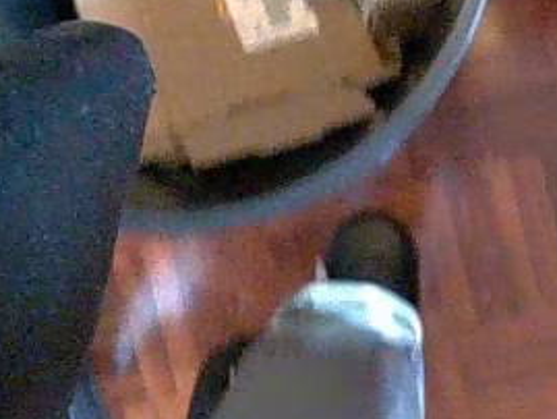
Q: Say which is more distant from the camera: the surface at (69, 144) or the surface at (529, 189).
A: surface at (529, 189)
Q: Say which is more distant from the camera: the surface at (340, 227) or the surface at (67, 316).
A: surface at (340, 227)
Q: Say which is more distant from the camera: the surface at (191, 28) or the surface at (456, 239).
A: surface at (456, 239)
